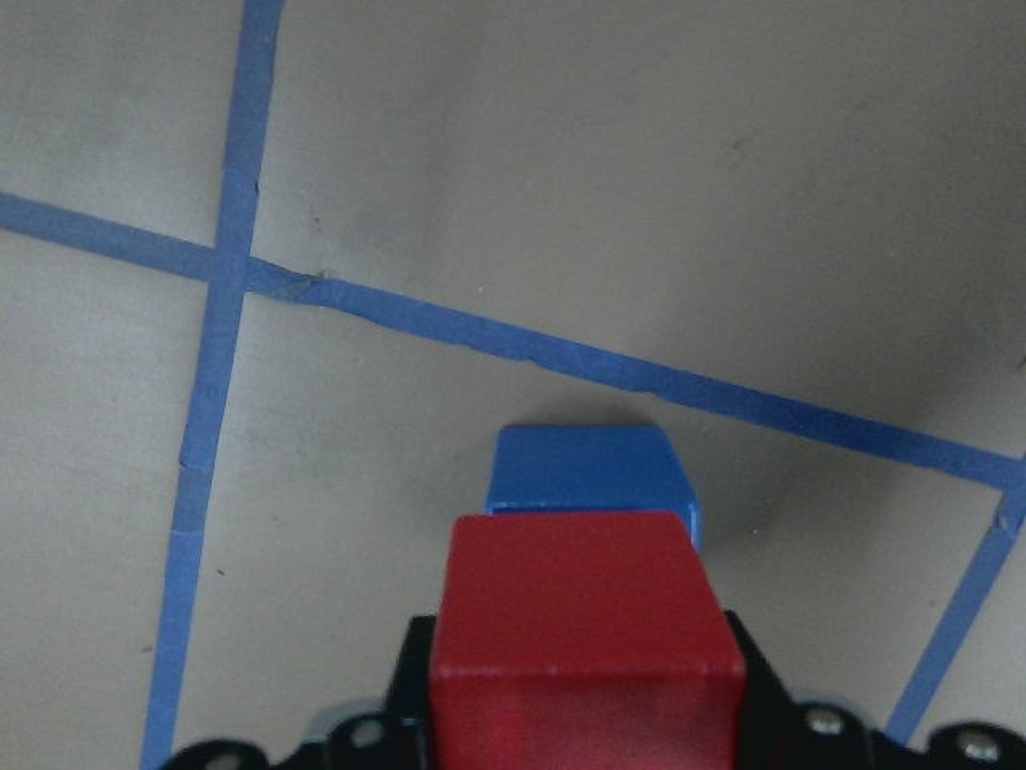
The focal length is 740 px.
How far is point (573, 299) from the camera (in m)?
0.206
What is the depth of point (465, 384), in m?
0.214
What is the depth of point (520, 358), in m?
0.211
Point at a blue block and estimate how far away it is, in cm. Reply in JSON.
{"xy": [618, 466], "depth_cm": 18.9}
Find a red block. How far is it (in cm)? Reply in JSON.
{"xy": [585, 653], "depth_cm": 11.8}
